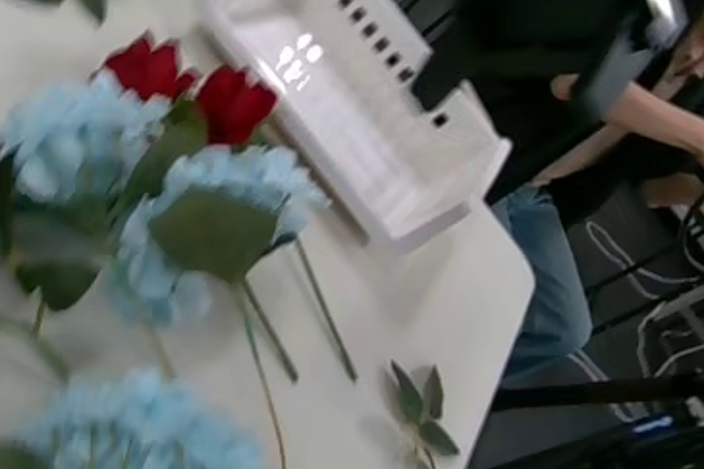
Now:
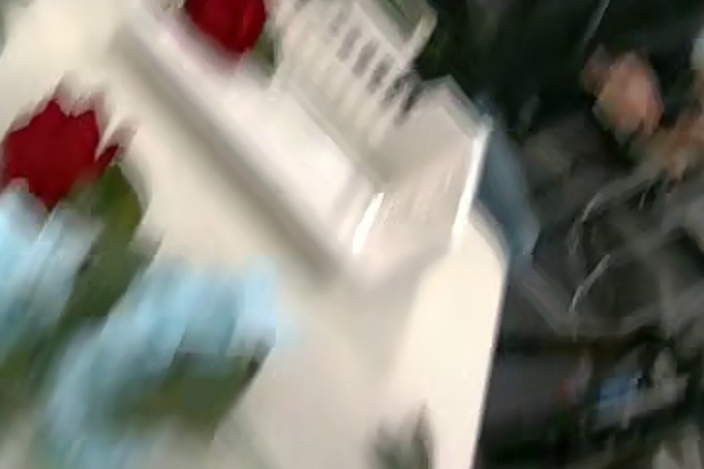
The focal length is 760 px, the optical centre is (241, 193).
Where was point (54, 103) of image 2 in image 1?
[144, 40]
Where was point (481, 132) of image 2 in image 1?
[506, 141]
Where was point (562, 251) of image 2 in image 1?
[628, 347]
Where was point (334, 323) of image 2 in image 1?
[361, 275]
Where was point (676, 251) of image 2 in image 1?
out of view
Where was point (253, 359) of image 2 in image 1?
[278, 214]
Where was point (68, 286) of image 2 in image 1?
[142, 144]
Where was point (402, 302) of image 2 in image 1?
[427, 278]
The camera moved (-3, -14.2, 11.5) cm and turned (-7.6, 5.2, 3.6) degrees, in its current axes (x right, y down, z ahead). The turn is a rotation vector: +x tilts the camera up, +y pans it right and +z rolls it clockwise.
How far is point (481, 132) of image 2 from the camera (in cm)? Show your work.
Match in image 1: (506, 141)
Lens distortion: small
Corrected for the turn = (506, 141) rotated by (7.6, -5.2, -3.6) degrees = (428, 27)
Parallax in y = 27 - 132 = -105 px
Pixels from centre = 27 - 193 = -166 px
Depth = (focal length * move down - pixels from centre * move ahead) / parallax = (760 * (-14.2) - (-166) * 11.5) / (-105) = (-10792 - (-1909)) / (-105) = -8883 / (-105) = 84.6 cm
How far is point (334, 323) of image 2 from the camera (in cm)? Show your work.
Match in image 1: (361, 275)
Lens distortion: small
Corrected for the turn = (361, 275) rotated by (7.6, -5.2, -3.6) degrees = (292, 168)
Parallax in y = 168 - 323 = -155 px
Pixels from centre = 168 - 193 = -25 px
Depth = (focal length * move down - pixels from centre * move ahead) / parallax = (760 * (-14.2) - (-25) * 11.5) / (-155) = (-10792 - (-287.5)) / (-155) = -10504.5 / (-155) = 67.8 cm
